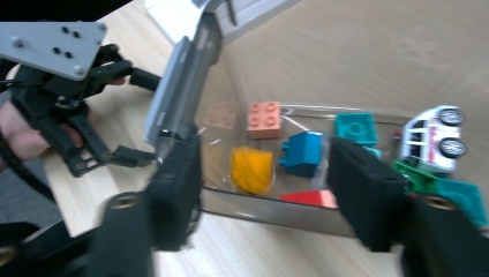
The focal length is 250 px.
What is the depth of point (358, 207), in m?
0.078
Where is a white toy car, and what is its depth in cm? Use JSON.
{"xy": [433, 139], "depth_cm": 19.9}
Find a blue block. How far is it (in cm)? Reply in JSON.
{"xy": [302, 152], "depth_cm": 21.6}
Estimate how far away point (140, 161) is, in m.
0.241
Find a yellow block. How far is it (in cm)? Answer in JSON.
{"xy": [250, 169], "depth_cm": 21.8}
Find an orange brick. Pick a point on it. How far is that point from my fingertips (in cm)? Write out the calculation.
Where the fingertips would meet: at (263, 152), depth ≈ 11.2 cm
Orange brick: at (264, 119), depth ≈ 25.0 cm
Ahead = object depth − fingertip depth = 25.0 − 11.2 = 13.8 cm
Right of the fingertips ≈ 1.2 cm
Down from the fingertips ≈ -2.5 cm
Straight-line distance = √(ahead² + right² + down²) = √(13.8² + 1.2² + (-2.5)²) = 14.1 cm
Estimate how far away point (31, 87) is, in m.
0.195
